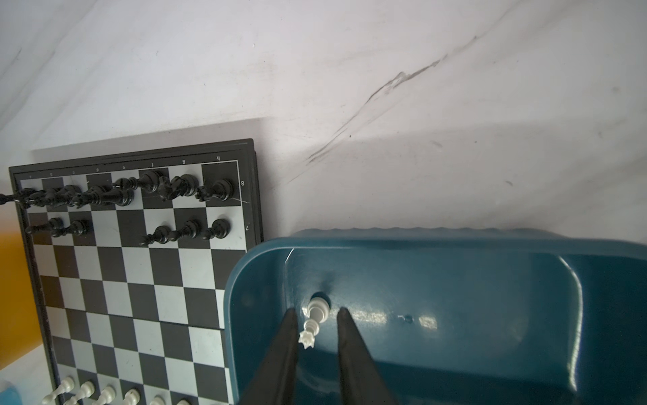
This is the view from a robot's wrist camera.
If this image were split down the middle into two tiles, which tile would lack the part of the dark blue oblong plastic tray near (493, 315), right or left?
left
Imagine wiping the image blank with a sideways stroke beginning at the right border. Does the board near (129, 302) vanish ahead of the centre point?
no
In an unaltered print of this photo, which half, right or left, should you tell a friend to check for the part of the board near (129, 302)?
left
